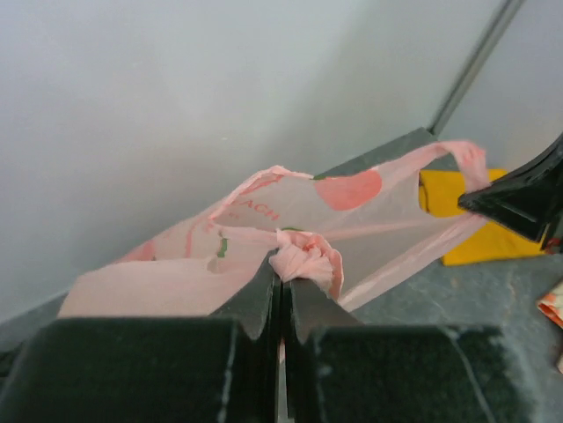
How far is the surface at (x=511, y=46) from where the picture was taken?

Approx. 679 millimeters.

Say the depth of the surface at (x=310, y=274).

Approx. 114 millimeters.

Is the surface at (x=256, y=149) out past 1000 millimeters from the camera?

No.

between the surface at (x=521, y=304) and the surface at (x=542, y=204) which is further from camera

The surface at (x=521, y=304).

Please tell me the depth of the surface at (x=485, y=279) as seen from the camera.

Approx. 645 millimeters.

